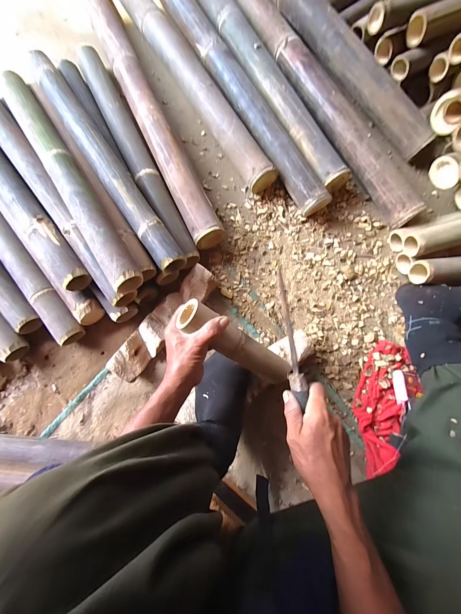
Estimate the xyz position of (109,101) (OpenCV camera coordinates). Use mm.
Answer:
(-309, -523, 640)

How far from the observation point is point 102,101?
639 millimetres

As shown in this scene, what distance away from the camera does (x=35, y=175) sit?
0.553 metres

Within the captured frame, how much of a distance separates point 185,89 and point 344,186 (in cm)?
49.1

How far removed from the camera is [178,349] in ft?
1.308

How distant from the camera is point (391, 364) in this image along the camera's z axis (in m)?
0.575

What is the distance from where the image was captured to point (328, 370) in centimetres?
58.8

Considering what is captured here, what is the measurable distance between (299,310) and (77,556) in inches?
22.27

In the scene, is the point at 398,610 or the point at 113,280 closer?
the point at 398,610

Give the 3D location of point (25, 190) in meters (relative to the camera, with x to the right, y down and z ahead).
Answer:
(-0.457, -0.260, 0.559)

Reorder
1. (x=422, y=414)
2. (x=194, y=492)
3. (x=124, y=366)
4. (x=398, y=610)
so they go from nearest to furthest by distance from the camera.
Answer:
1. (x=194, y=492)
2. (x=398, y=610)
3. (x=422, y=414)
4. (x=124, y=366)

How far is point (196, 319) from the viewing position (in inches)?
15.94

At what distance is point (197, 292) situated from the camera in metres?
0.578

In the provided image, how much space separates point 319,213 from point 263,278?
22.4 cm

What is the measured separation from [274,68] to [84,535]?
917 millimetres

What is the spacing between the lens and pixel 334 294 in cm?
62.1

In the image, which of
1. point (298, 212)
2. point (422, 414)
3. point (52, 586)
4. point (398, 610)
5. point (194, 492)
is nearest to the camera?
point (52, 586)

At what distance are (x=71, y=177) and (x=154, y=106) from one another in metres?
0.292

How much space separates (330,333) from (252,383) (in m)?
0.227

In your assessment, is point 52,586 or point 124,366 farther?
point 124,366

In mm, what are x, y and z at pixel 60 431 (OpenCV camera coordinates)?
(-381, 279, 564)

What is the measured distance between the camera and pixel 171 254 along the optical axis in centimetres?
50.6

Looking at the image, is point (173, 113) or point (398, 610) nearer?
point (398, 610)
